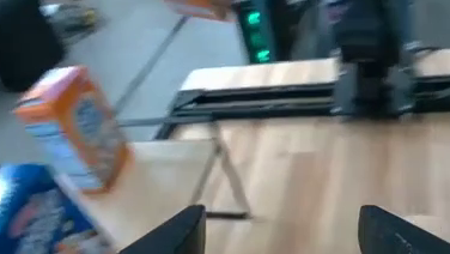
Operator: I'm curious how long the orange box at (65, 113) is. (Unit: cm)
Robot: 12.9
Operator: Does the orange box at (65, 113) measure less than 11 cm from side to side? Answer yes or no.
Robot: Yes
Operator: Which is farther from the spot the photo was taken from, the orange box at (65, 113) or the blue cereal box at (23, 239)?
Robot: orange box
